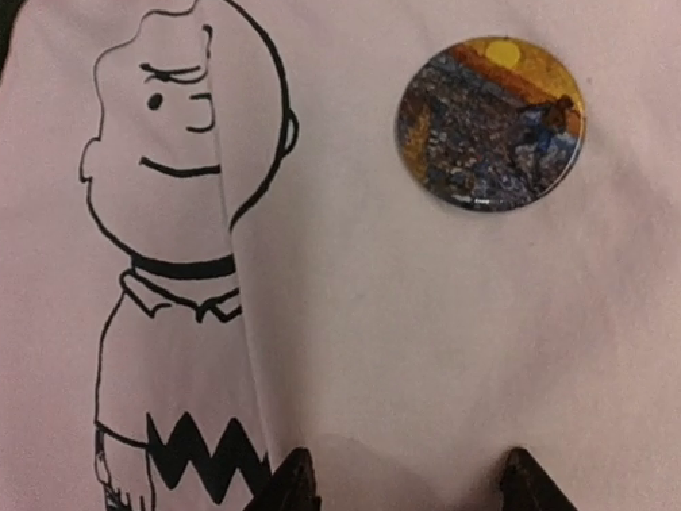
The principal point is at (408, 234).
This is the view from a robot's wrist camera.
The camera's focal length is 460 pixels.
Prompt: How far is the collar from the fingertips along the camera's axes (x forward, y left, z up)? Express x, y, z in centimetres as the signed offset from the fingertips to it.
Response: [2.6, 7.5, 3.5]

